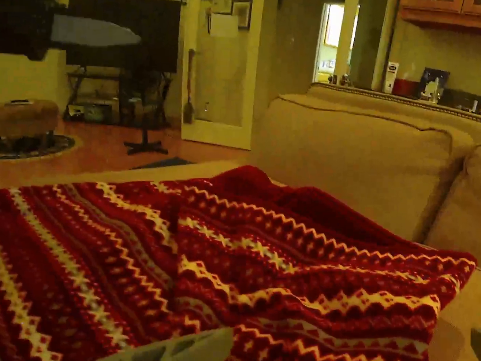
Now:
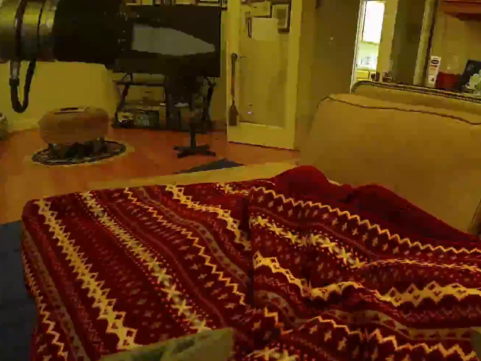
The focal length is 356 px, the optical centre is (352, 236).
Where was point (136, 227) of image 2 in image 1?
[60, 226]
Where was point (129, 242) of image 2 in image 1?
[50, 242]
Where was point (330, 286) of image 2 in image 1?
[257, 292]
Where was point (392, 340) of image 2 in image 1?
[314, 351]
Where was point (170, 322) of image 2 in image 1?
[84, 329]
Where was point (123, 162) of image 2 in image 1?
[71, 156]
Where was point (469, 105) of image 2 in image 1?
[419, 111]
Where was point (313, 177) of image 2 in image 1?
[254, 178]
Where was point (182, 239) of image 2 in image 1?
[104, 240]
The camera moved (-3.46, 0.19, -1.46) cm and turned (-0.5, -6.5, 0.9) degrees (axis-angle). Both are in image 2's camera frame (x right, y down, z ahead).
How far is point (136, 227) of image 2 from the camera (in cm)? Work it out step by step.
Same point in image 1: (60, 226)
Lens distortion: too large to triangulate
Depth by eye ≈ 51.5 cm
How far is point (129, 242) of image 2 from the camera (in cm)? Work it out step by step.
Same point in image 1: (50, 242)
Lens distortion: too large to triangulate
Depth by eye ≈ 47.6 cm
